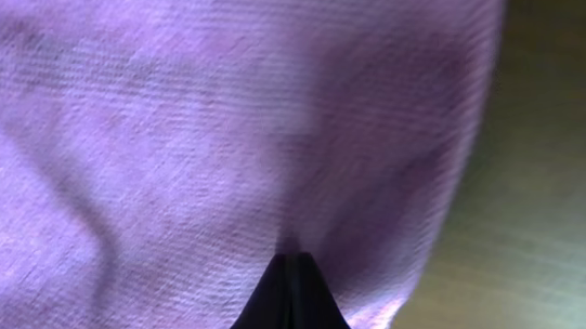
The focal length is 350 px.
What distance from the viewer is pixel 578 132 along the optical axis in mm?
87

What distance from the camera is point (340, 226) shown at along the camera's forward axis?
0.10 m

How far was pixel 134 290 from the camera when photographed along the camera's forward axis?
10.8 cm

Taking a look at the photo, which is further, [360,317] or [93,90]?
[360,317]

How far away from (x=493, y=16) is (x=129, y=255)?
114 millimetres

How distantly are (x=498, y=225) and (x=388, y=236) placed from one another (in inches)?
1.25

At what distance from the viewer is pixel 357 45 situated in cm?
8.0

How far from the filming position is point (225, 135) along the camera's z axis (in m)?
0.09

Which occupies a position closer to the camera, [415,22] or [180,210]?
[415,22]

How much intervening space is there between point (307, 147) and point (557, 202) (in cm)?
7.0

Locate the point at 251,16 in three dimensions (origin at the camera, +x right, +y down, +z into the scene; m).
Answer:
(-0.009, -0.033, 0.078)

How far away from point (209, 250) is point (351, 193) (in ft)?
0.14

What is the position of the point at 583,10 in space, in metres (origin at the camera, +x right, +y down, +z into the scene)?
(0.064, -0.034, 0.076)

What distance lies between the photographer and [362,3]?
0.249 ft

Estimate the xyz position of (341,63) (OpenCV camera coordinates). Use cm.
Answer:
(1.1, -2.4, 8.2)

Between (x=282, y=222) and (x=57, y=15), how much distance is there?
7.4 cm

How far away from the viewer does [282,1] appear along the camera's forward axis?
7.7 centimetres

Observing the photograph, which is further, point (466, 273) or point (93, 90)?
point (466, 273)

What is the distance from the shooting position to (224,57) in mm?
82

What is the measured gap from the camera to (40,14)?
8.0cm

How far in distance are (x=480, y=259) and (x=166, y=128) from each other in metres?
0.10
